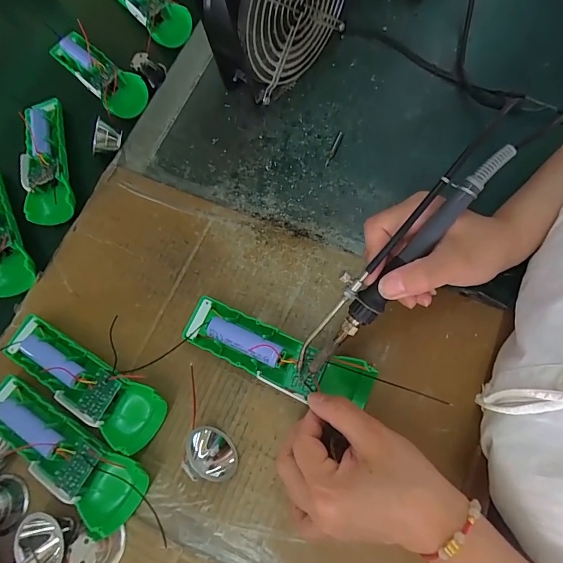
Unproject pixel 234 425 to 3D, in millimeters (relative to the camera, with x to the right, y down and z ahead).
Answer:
(-38, 118, 311)

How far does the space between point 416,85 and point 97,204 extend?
345mm

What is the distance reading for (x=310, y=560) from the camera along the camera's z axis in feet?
0.91

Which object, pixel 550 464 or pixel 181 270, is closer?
pixel 550 464

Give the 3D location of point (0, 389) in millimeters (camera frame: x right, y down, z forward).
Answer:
(-233, 90, 314)

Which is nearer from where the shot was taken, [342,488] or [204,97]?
[342,488]

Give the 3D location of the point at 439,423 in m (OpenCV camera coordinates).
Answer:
(0.124, 0.112, 0.296)

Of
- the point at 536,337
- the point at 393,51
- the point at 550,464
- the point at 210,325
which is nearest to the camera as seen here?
the point at 550,464

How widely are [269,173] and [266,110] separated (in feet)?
0.22

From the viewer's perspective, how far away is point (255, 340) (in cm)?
30.3

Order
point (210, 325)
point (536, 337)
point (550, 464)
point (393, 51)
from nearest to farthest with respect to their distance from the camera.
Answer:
point (550, 464)
point (536, 337)
point (210, 325)
point (393, 51)

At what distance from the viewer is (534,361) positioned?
0.22 meters

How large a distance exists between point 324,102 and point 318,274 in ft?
0.61

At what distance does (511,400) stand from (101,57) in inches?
18.90

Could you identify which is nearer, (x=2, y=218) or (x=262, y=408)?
(x=262, y=408)

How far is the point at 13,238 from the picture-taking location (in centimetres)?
36.0

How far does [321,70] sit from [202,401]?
0.35m

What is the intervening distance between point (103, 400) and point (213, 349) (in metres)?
0.09

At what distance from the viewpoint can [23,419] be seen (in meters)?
0.30

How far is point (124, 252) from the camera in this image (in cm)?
36.0

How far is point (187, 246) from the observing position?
0.36 meters

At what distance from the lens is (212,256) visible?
355 millimetres

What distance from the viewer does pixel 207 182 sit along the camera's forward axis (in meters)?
0.38
